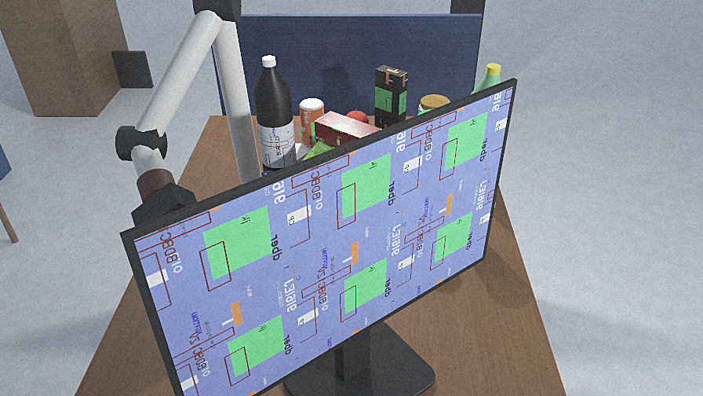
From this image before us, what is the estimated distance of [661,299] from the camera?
7.197 ft

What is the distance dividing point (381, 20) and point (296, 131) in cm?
43.1

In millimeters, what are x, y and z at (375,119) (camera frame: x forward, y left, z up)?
(1624, -71, 230)

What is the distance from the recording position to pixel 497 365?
0.954 metres

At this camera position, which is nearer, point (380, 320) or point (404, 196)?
point (404, 196)

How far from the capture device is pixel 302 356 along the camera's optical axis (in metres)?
0.792

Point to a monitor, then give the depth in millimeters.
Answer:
[324, 258], 716 millimeters

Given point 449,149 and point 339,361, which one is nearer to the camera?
point 449,149

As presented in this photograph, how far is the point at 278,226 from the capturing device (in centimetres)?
63.6

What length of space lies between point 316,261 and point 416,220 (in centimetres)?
17.4

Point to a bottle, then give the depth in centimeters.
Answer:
(275,117), 129.6 centimeters

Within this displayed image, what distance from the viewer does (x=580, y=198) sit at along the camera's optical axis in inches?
107.67

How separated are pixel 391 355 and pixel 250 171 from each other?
41.1cm

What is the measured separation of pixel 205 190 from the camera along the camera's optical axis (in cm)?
137.9

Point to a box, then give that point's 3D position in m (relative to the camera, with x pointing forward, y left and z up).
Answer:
(390, 96), at (1.544, -0.109, 0.285)

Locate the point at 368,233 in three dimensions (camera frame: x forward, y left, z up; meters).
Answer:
(0.747, -0.023, -0.048)

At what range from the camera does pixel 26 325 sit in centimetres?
212.0

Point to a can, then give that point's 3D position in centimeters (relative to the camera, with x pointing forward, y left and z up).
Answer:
(307, 117), at (147.5, 11.7, 21.5)

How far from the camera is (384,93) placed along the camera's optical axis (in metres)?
1.553

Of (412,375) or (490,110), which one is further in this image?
(412,375)

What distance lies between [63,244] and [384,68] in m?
1.788
